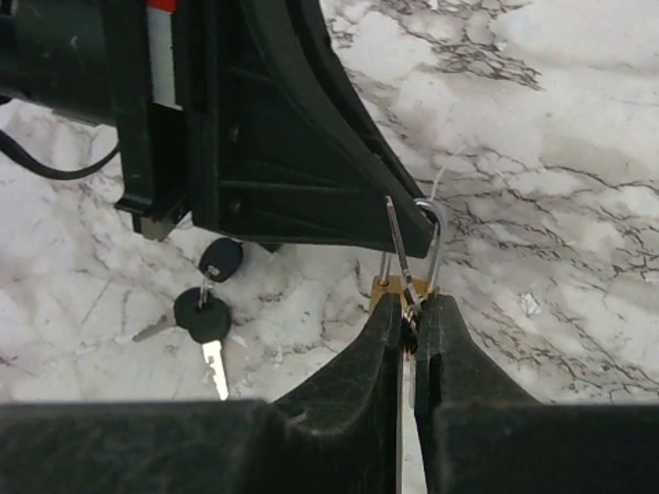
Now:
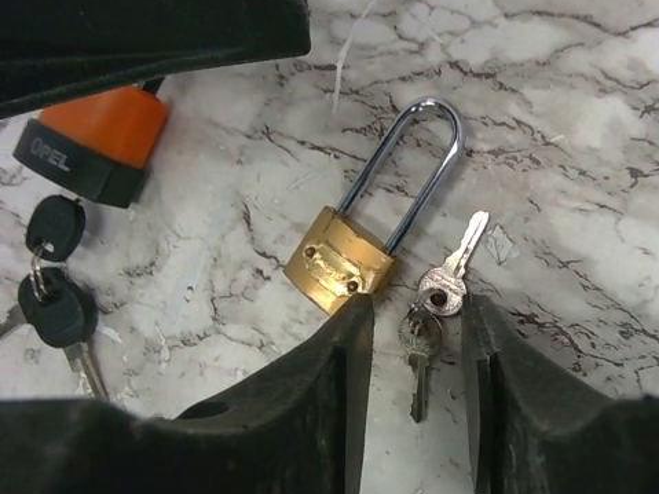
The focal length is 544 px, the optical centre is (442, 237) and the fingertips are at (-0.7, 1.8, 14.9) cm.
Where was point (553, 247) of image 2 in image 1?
[563, 308]
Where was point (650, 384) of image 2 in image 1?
[620, 400]
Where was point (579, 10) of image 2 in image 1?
[591, 170]
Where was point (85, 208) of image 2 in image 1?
[244, 249]
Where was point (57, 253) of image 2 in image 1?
[221, 276]
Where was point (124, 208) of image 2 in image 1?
[271, 253]
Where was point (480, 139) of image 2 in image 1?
[523, 238]
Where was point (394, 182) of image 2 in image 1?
[463, 258]
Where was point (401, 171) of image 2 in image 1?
[469, 251]
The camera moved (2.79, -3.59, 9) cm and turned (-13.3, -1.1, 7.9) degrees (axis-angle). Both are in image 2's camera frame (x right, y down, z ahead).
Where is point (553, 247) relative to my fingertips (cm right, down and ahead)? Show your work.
Same point in image 1: (563, 308)
Lens distortion: small
Without the rotation = (563, 308) rotated by (13.3, 1.1, -7.9) degrees = (574, 163)
Shift in y = 163 - 247 = -84 px
Pixels from centre = 163 - 237 = -74 px
Depth = (focal length · move down - pixels from centre · move ahead) / shift = (544 · (-3.59) - (-74) · 9) / (-84) = (-1952.96 - (-666)) / (-84) = -1286.96 / (-84) = 15.3 cm
Right of the camera = (x - centre x) · depth / focal length = (553 - 442) · 15.3 / 544 = 3.1 cm
Down from the camera = (y - centre y) · depth / focal length = (247 - 237) · 15.3 / 544 = 0.3 cm
From the fingertips = (right, down, depth) - fingertips = (3.1, 0.3, 15.3) - (-0.7, 1.8, 14.9) = (3.8, -1.5, 0.4) cm
If I closed now, would that point be between the fingertips? maybe
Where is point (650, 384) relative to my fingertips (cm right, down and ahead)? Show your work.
Same point in image 1: (620, 400)
Lens distortion: small
Without the rotation = (620, 400) rotated by (13.3, 1.1, -7.9) degrees = (637, 245)
Shift in y = 245 - 384 = -139 px
Pixels from centre = 245 - 237 = 8 px
Depth = (focal length · move down - pixels from centre · move ahead) / shift = (544 · (-3.59) - 8 · 9) / (-139) = (-1952.96 - 72) / (-139) = -2024.96 / (-139) = 14.6 cm
Right of the camera = (x - centre x) · depth / focal length = (650 - 442) · 14.6 / 544 = 5.6 cm
Down from the camera = (y - centre y) · depth / focal length = (384 - 237) · 14.6 / 544 = 3.9 cm
From the fingertips = (right, down, depth) - fingertips = (5.6, 3.9, 14.6) - (-0.7, 1.8, 14.9) = (6.3, 2.1, -0.3) cm
If I closed now, would that point be between the fingertips? no
